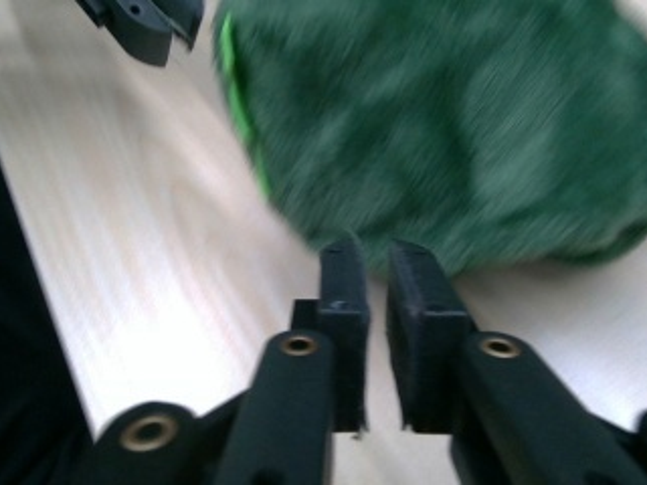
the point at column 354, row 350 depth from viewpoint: 7.3 cm
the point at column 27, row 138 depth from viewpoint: 24.4 cm
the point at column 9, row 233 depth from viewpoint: 30.8 cm
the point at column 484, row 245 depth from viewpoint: 13.0 cm
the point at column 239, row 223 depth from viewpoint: 19.0 cm
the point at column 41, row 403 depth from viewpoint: 27.1 cm
